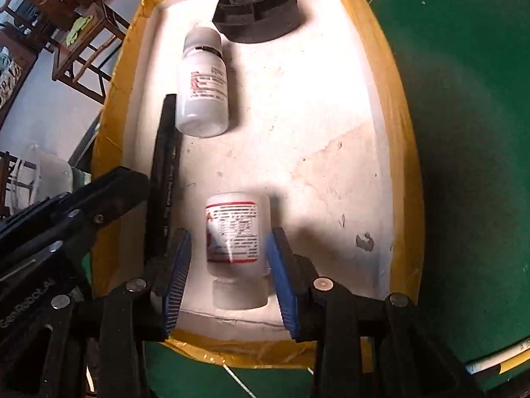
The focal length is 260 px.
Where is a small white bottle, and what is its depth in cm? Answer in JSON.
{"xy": [201, 115], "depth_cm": 16.5}
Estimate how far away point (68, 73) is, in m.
1.216
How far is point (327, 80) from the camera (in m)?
0.155
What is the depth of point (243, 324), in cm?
13.8
